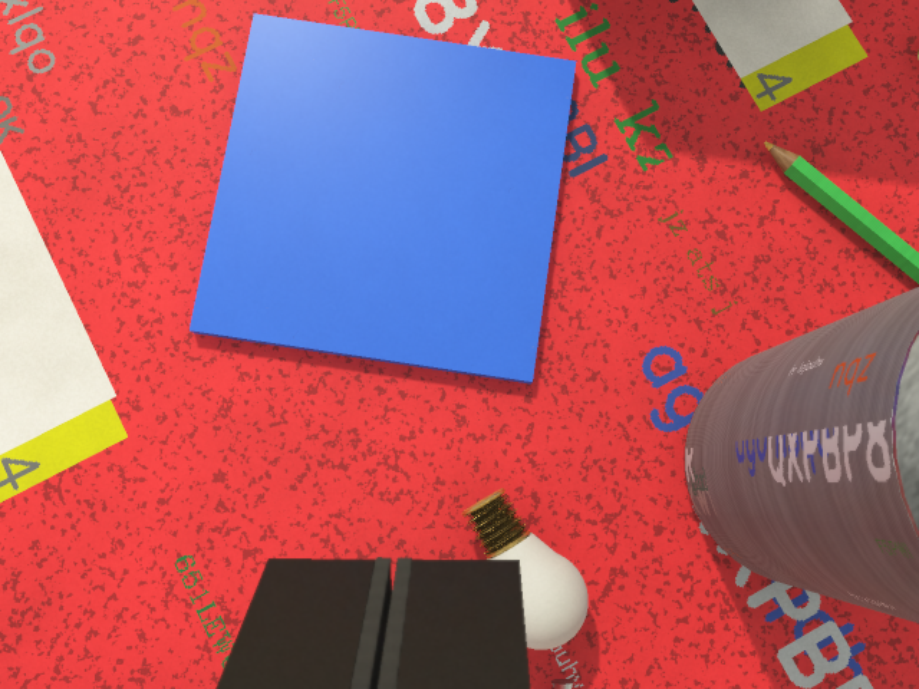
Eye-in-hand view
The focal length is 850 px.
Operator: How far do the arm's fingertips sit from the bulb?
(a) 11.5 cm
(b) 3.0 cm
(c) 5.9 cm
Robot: (a) 11.5 cm
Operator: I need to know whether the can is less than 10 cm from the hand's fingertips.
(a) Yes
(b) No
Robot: (a) Yes
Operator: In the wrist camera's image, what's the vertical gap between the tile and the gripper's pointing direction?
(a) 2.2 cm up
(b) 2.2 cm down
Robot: (a) 2.2 cm up
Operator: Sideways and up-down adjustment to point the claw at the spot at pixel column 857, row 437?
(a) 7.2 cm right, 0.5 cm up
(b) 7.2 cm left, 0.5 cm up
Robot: (a) 7.2 cm right, 0.5 cm up
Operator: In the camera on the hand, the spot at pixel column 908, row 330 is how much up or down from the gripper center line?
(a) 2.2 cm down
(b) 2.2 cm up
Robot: (b) 2.2 cm up
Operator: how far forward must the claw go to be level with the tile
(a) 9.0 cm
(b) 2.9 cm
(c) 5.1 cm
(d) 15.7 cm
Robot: (d) 15.7 cm
